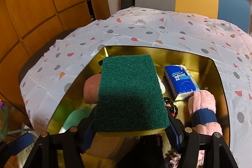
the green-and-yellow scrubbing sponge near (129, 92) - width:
2.6 inches
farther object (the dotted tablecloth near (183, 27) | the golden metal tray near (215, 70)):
the dotted tablecloth
